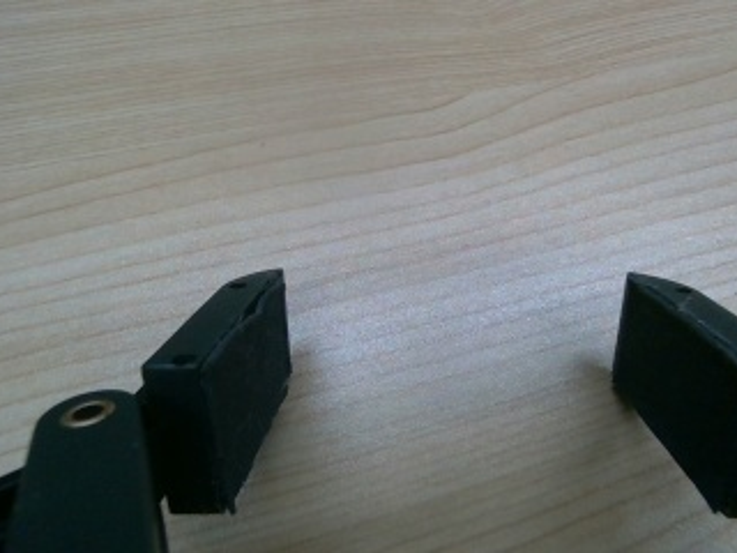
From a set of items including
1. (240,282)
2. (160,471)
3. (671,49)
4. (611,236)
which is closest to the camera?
(160,471)

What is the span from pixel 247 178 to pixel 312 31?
2.49 inches

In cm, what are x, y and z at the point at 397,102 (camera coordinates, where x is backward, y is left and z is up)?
(-14.6, -0.9, 5.1)

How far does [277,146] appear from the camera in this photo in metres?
0.140

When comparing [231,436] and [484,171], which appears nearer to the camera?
[231,436]

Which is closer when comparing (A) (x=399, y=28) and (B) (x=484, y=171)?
(B) (x=484, y=171)

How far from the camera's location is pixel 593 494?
92 millimetres

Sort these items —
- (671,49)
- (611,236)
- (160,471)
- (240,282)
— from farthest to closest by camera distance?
(671,49)
(611,236)
(240,282)
(160,471)

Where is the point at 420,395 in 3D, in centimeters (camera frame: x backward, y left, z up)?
(-10.4, -1.1, -2.5)

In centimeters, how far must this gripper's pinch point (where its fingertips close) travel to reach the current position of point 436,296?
0.5

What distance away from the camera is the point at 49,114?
150 mm

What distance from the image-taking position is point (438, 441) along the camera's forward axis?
3.92 inches

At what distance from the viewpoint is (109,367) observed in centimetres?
11.1

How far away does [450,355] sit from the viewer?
0.355ft

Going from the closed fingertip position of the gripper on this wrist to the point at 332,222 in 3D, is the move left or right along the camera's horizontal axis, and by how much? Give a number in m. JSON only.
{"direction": "left", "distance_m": 0.027}

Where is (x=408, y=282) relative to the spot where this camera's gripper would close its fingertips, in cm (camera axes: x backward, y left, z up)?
(-0.5, 0.8, 0.6)

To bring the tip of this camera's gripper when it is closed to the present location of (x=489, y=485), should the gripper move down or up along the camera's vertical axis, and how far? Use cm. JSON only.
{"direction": "down", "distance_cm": 3.3}

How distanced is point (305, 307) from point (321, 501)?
4.1cm

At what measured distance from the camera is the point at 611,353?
4.19 inches

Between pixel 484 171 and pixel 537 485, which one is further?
pixel 484 171

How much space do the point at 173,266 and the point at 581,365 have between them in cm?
9.7

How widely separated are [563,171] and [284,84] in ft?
0.281

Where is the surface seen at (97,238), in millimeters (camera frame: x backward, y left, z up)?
(-128, 66, 9)

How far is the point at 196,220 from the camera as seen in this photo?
129 mm

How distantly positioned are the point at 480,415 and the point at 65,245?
107 millimetres

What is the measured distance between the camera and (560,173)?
13.1 cm

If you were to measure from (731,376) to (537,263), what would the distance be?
61 millimetres
